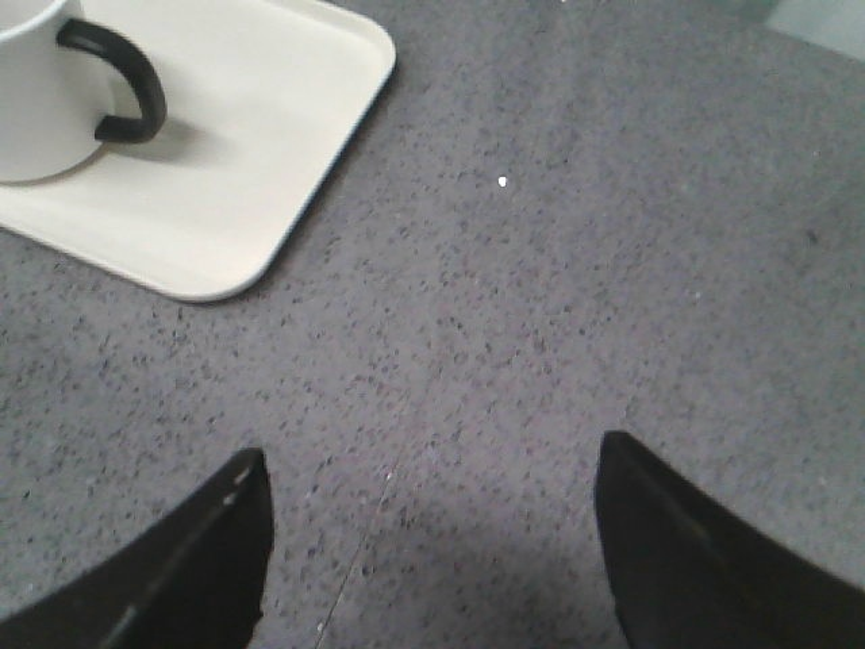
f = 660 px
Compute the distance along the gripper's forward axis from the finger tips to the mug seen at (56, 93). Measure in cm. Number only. 21.4
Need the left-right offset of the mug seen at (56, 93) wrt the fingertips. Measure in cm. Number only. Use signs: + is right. -17.0
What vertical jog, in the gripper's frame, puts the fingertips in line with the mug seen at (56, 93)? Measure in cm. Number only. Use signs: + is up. 5.6
